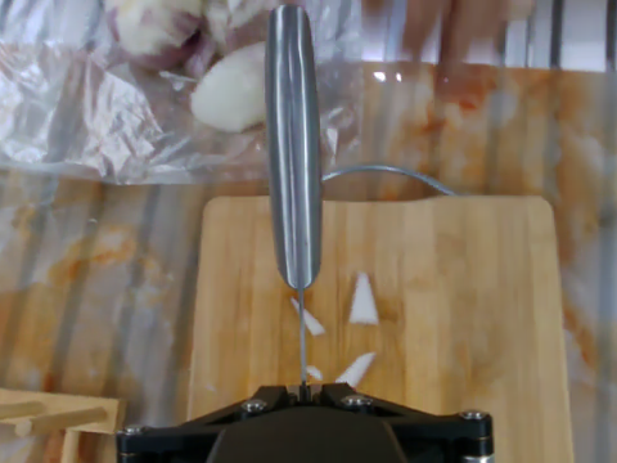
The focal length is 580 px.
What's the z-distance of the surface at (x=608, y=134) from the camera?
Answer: The estimated depth of the surface at (x=608, y=134) from the camera is 434mm.
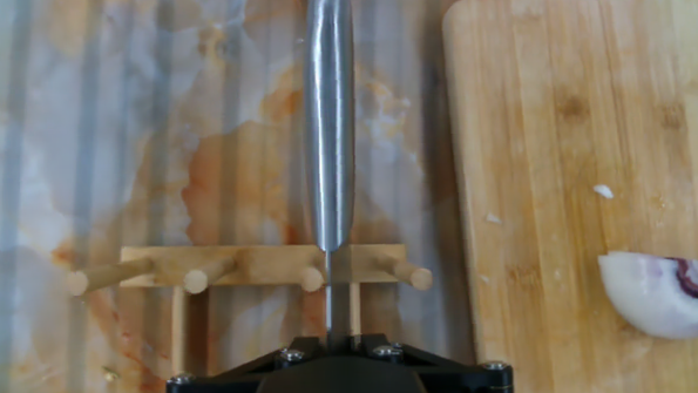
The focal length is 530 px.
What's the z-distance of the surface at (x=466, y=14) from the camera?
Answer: The estimated depth of the surface at (x=466, y=14) from the camera is 316mm.
